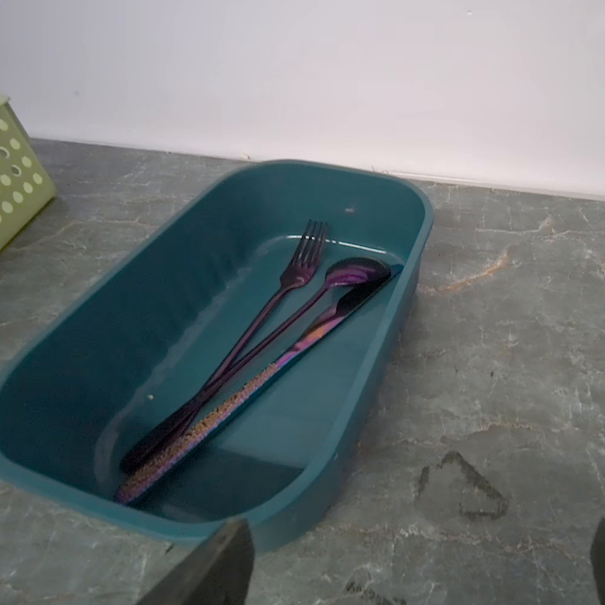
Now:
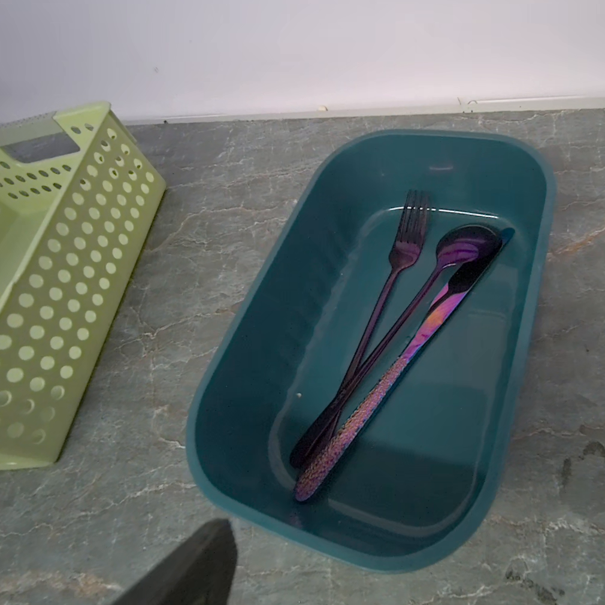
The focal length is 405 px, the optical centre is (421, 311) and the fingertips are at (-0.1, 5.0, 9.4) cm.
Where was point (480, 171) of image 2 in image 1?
[374, 209]
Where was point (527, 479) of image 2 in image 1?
[384, 486]
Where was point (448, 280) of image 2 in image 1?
[336, 301]
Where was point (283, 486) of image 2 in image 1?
[103, 488]
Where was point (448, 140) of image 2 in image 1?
[347, 176]
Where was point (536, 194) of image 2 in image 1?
[415, 228]
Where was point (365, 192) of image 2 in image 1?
[266, 217]
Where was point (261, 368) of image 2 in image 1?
[107, 353]
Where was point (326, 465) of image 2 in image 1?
[162, 466]
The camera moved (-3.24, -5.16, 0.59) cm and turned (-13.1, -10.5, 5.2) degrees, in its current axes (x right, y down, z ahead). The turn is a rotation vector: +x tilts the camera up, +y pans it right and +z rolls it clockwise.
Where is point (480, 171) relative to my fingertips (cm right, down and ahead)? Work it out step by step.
In image 1: (374, 209)
Lens distortion: small
Corrected for the turn = (374, 209) rotated by (13.1, 10.5, -5.2) degrees = (434, 105)
Shift in y = 105 − 171 = -66 px
Pixels from centre = 105 − 311 = -206 px
Depth = (focal length × move down − pixels from centre × move ahead) / shift = (405 × (-5.16) − (-206) × 0.59) / (-66) = (-2089.8 − (-121.54)) / (-66) = -1968.26 / (-66) = 29.8 cm
Right of the camera ≈ 4.3 cm
Down from the camera ≈ -9.7 cm
Offset = (right, down, depth) − fingertips = (4.3, -9.7, 29.8) − (-0.1, 5.0, 9.4) = (4.4, -14.7, 20.4) cm
Between the fingers? no
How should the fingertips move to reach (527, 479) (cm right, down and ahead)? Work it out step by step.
In image 1: (384, 486)
Lens distortion: small
Corrected for the turn = (384, 486) rotated by (13.1, 10.5, -5.2) degrees = (470, 384)
Shift in y = 384 − 479 = -95 px
Pixels from centre = 384 − 311 = 73 px
Depth = (focal length × move down − pixels from centre × move ahead) / shift = (405 × (-5.16) − 73 × 0.59) / (-95) = (-2089.8 − 43.07) / (-95) = -2132.87 / (-95) = 22.5 cm
Right of the camera ≈ 5.9 cm
Down from the camera ≈ 8.7 cm
Offset = (right, down, depth) − fingertips = (5.9, 8.7, 22.5) − (-0.1, 5.0, 9.4) = (6.0, 3.7, 13.1) cm
Between the fingers? no
